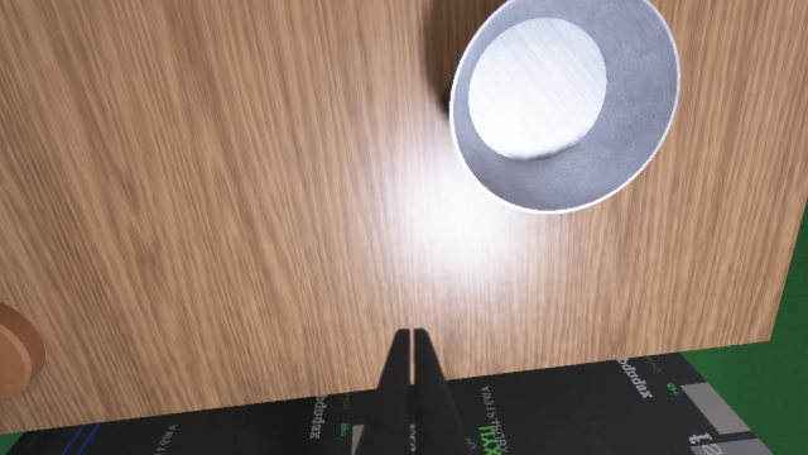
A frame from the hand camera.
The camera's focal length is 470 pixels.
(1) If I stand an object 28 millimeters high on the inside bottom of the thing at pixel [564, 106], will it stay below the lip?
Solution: Yes.
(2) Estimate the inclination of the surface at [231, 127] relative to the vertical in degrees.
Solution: 90 degrees.
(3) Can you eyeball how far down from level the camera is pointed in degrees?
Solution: 66 degrees.
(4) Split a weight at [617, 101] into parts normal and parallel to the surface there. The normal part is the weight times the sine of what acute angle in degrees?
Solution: 26 degrees.
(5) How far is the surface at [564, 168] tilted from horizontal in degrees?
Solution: 65 degrees.
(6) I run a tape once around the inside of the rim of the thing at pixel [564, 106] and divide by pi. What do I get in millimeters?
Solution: 130 millimeters.
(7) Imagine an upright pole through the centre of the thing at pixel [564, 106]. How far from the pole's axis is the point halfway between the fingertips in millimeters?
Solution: 104 millimeters.
